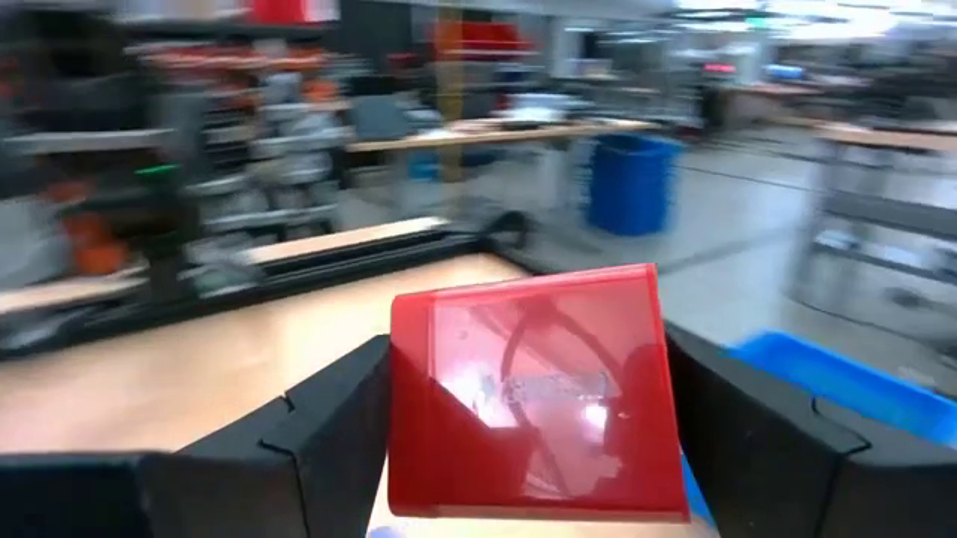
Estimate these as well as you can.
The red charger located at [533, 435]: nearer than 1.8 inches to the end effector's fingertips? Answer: yes
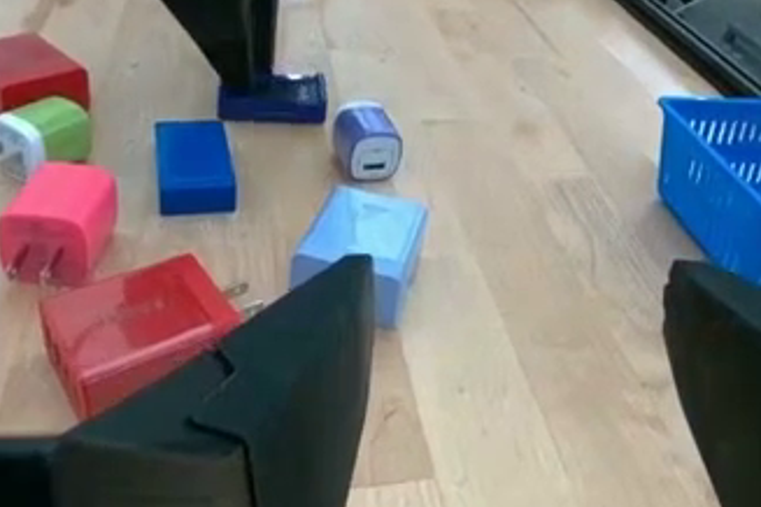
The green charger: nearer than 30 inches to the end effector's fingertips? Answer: yes
